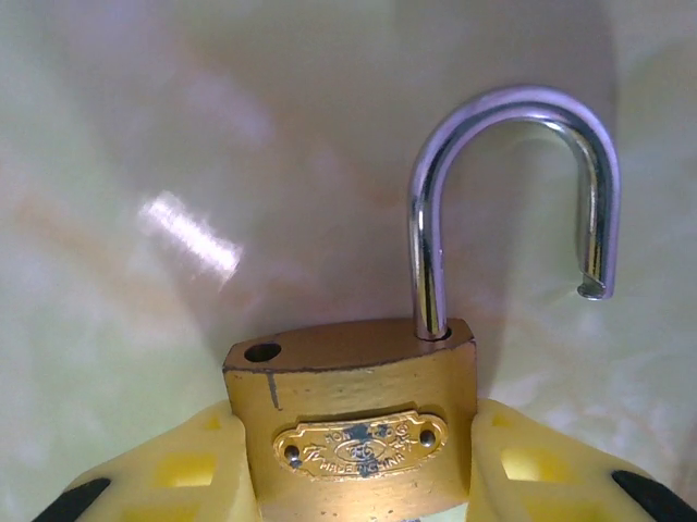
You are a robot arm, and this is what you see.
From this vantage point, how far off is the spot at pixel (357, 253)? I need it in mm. It's roughly 85 millimeters from the lens.
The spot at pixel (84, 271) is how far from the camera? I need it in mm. 87 millimeters, roughly.
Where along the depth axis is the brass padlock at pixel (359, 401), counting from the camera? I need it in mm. Roughly 74 millimeters.
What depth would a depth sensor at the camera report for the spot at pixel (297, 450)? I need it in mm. It's 75 millimeters away.
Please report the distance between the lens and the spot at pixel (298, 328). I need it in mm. Close to 90 millimeters.
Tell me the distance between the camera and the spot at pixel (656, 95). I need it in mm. 74 millimeters from the camera.
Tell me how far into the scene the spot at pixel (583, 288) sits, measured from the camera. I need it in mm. The camera is 86 millimeters from the spot at pixel (583, 288).
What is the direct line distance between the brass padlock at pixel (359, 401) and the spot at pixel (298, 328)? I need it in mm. Roughly 23 millimeters.
